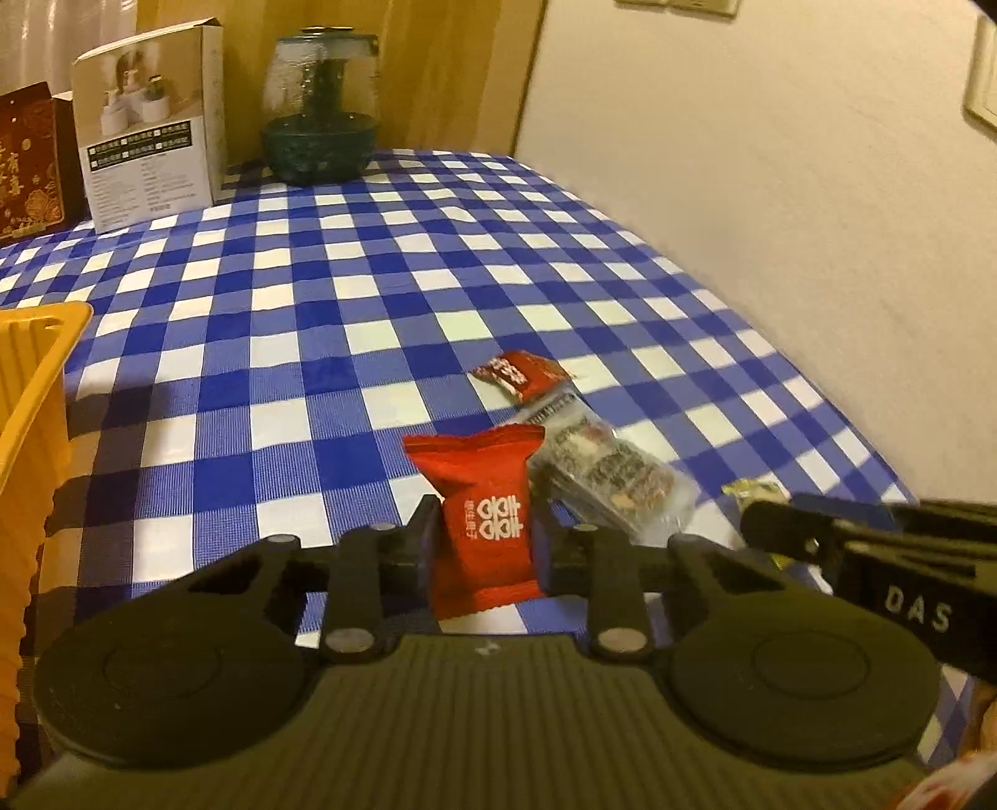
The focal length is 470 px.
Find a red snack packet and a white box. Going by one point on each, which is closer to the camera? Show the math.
Red snack packet: at (479, 473), depth ≈ 14.5 cm
White box: at (147, 94), depth ≈ 25.6 cm
Comparison: 14.5 < 25.6
Closer: red snack packet
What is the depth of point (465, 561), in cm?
13.4
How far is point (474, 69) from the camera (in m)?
0.50
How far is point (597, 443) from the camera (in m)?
0.19
